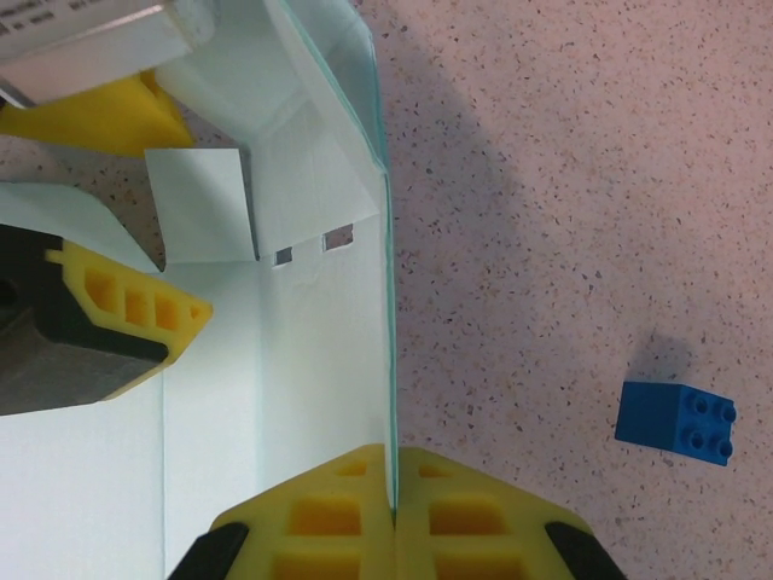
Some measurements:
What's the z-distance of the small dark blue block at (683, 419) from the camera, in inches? 8.5 in
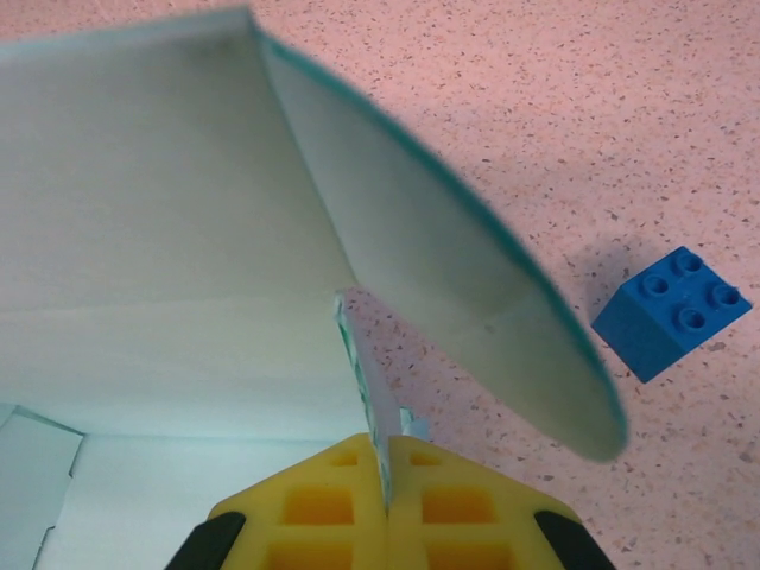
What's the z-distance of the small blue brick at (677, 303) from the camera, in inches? 6.5 in
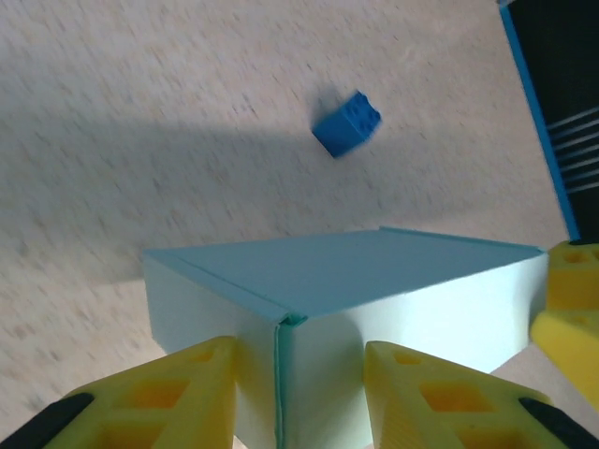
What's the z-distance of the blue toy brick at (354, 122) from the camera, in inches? 10.8 in
